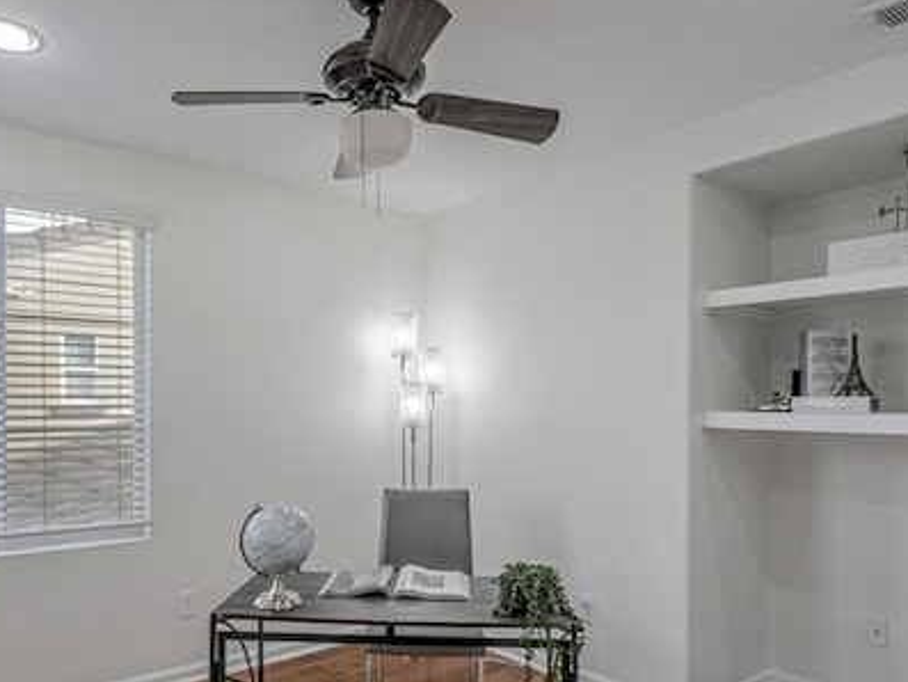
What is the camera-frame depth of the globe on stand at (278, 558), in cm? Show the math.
Edges: (277, 503), (277, 612)
Actual span parallel to the image plane ~ 33.6 cm
Span in the image = 612 - 503 = 109 px
Focal length ~ 700 px
Depth = focal length * actual span / span in the image = 700 * 33.6 / 109 = 215.8 cm
